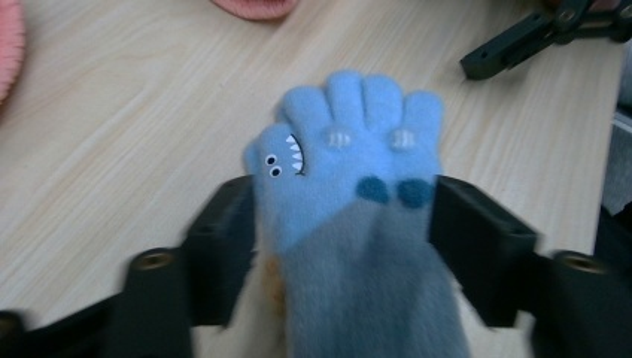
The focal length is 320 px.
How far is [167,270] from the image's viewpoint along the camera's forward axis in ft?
0.20

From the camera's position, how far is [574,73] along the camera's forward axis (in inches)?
8.00

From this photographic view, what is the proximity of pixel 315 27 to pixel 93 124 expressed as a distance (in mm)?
130

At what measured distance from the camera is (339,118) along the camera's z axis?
0.15 m

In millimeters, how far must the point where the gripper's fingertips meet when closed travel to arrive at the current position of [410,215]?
27

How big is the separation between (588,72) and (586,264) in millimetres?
206

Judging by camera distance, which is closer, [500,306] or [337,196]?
[500,306]

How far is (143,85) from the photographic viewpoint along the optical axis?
0.16m

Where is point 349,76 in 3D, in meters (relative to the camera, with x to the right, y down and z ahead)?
(0.018, -0.052, 0.165)

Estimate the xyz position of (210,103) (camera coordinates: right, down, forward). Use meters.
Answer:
(-0.052, -0.038, 0.162)

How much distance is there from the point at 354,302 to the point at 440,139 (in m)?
0.11

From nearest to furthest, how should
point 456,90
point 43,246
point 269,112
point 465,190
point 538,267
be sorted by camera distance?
point 538,267, point 465,190, point 43,246, point 269,112, point 456,90

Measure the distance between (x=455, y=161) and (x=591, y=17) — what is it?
89 millimetres

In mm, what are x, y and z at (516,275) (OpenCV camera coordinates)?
(43, 21, 68)

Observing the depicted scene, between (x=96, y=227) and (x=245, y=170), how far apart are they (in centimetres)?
6.5

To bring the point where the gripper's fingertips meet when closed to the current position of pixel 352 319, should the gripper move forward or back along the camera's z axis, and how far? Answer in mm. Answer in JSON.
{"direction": "back", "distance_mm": 20}

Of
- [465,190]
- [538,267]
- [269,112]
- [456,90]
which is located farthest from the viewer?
[456,90]

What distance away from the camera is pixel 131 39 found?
6.83 inches

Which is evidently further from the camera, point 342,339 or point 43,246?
point 43,246

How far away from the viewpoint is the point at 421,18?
0.683 feet

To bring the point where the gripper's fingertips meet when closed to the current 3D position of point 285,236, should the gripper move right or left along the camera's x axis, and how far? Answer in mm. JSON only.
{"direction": "left", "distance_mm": 22}

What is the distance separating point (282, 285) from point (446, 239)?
61mm

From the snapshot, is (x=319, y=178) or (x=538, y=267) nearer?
(x=538, y=267)

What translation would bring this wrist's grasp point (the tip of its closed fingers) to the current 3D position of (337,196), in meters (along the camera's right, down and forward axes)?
(-0.001, 0.001, 0.023)

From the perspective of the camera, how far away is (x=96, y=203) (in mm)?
135

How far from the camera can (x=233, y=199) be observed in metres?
0.08

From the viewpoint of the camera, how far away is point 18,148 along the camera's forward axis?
0.463 feet
